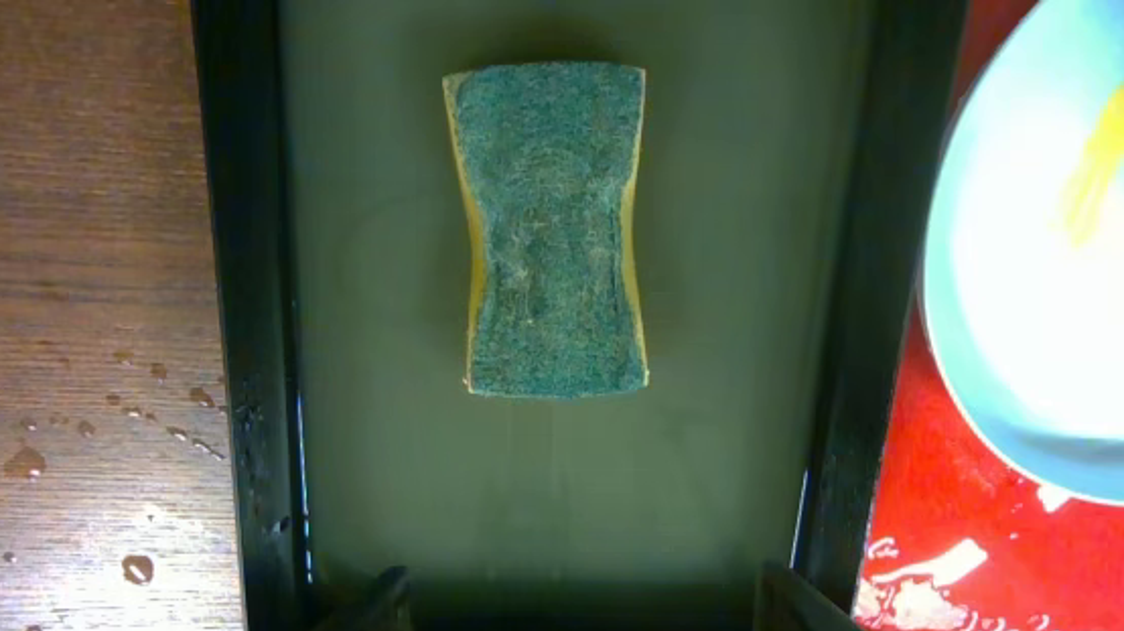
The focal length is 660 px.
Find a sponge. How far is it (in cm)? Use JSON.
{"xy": [544, 118], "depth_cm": 17.7}
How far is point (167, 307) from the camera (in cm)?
21.2
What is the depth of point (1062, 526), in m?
0.25
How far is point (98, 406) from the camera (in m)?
0.22
